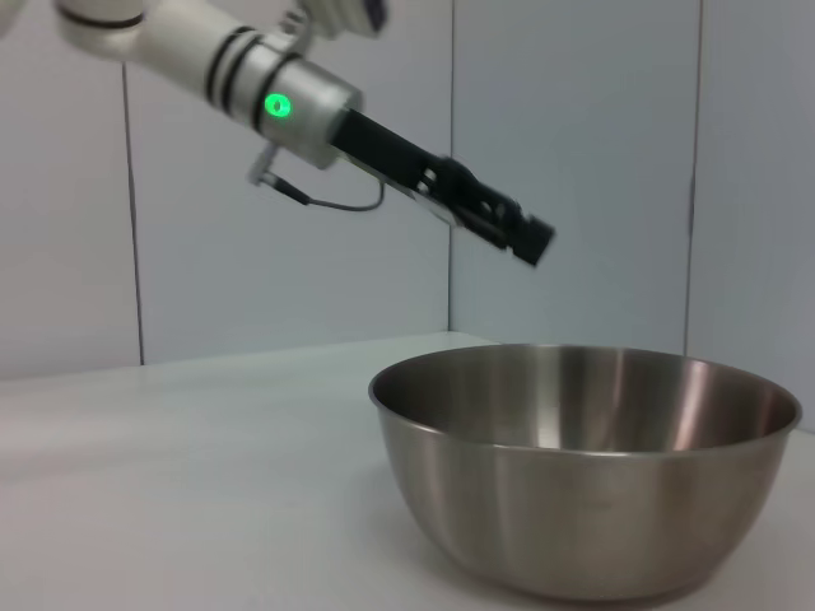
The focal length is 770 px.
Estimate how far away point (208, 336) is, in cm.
89.7
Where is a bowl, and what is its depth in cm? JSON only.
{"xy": [576, 474], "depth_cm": 32.4}
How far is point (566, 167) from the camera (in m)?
0.848
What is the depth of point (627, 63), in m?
0.761
